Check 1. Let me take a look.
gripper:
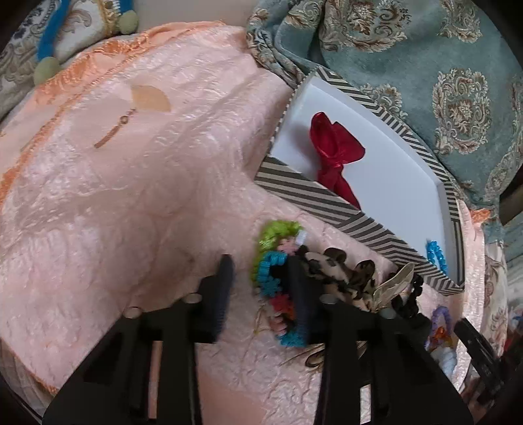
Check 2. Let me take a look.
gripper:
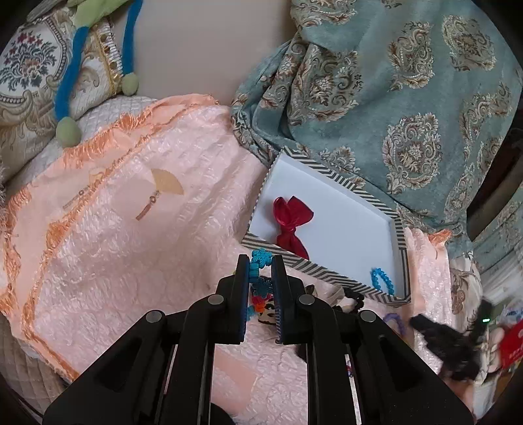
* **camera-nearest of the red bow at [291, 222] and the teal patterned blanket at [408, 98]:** the red bow
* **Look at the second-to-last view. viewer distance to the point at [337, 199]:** 13.0 centimetres
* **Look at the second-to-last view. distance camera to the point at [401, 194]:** 21.8 centimetres
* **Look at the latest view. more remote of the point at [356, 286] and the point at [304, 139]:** the point at [304, 139]
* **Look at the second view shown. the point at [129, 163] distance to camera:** 27.7 centimetres
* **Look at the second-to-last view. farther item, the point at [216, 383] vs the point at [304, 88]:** the point at [304, 88]
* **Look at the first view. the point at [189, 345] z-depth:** 5.4 centimetres
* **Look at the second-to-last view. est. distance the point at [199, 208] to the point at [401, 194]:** 24.7 centimetres
